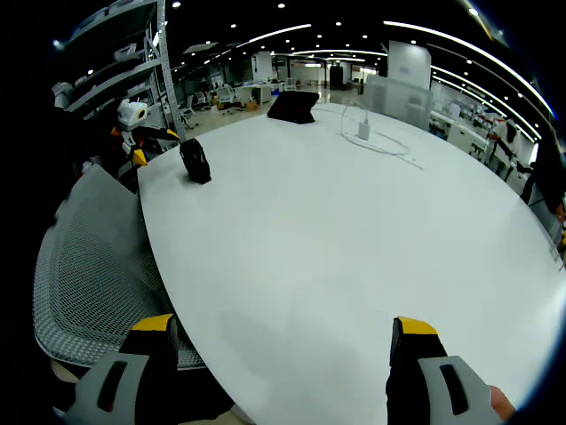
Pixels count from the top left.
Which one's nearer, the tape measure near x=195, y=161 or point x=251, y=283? point x=251, y=283
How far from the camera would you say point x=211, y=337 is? 6.1 inches
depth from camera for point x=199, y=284 8.0 inches
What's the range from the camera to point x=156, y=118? 42.3 inches
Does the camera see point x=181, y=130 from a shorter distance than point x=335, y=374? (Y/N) N
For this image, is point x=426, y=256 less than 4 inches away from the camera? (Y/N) N
